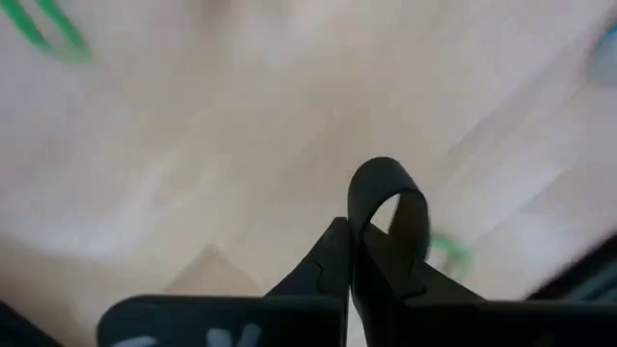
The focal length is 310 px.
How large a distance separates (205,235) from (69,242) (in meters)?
0.072

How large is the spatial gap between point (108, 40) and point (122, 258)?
109 mm

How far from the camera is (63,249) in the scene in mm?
163

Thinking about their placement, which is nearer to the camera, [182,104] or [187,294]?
[182,104]

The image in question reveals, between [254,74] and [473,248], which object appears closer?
[254,74]

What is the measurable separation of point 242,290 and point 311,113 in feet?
0.334

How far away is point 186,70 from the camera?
0.469 feet

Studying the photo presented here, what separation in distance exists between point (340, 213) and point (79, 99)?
0.448ft

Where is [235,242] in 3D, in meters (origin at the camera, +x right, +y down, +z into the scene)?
(-0.040, 0.034, 0.163)

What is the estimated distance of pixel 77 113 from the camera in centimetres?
14.7

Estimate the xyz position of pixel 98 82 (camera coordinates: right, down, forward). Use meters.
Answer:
(-0.099, -0.044, 0.144)

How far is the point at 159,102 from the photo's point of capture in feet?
0.480

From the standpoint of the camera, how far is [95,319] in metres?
0.174

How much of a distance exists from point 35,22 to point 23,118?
0.044 metres

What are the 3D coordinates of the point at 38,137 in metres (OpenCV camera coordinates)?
(-0.133, -0.019, 0.150)

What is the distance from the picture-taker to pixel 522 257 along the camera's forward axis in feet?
0.543

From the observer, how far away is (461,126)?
14.9 centimetres

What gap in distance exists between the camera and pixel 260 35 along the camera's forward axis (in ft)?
0.457

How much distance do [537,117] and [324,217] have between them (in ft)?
0.372

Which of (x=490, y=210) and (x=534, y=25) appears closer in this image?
(x=534, y=25)

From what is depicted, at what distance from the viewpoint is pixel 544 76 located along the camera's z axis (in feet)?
0.471
